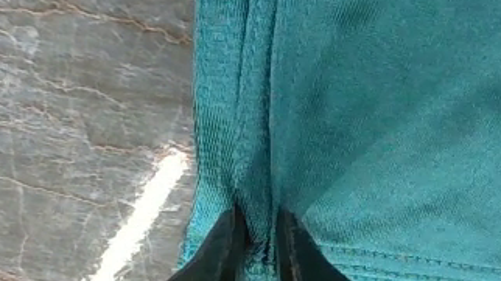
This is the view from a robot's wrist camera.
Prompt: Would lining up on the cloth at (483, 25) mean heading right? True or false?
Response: true

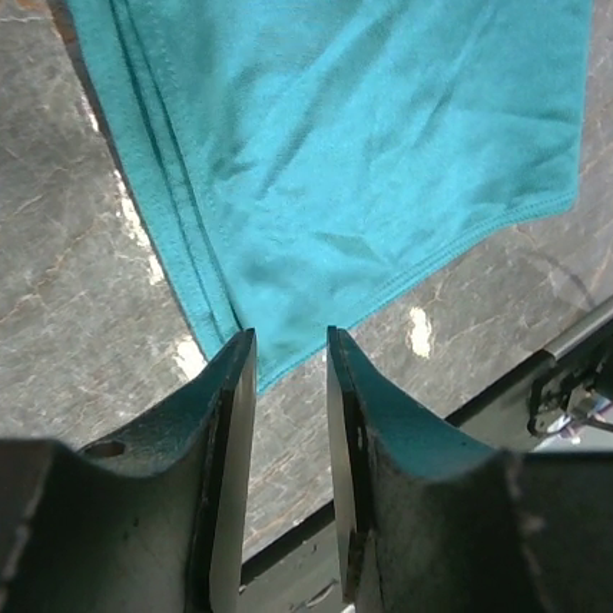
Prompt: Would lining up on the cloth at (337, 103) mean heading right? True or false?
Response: true

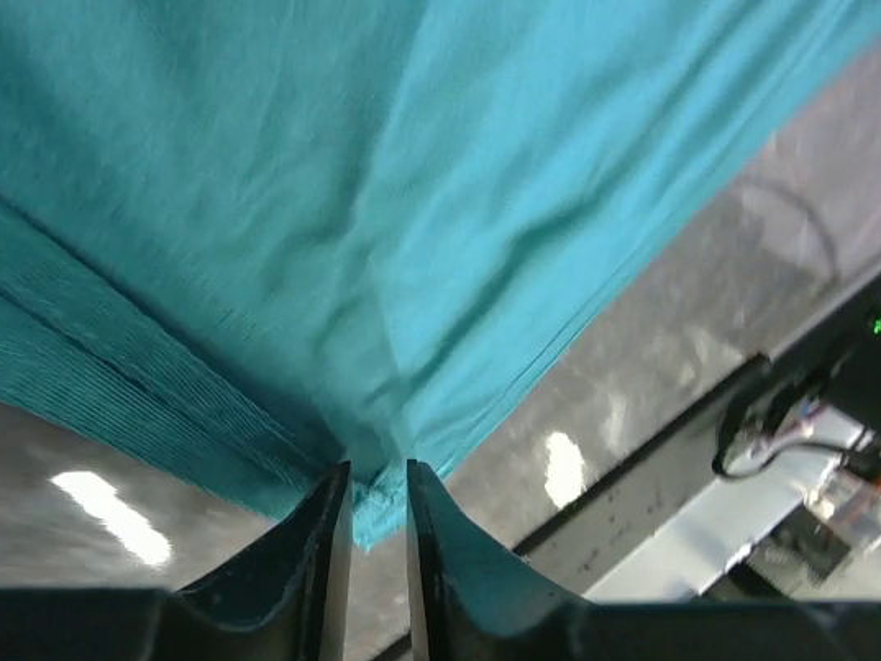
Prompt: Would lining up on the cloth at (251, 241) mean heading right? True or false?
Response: false

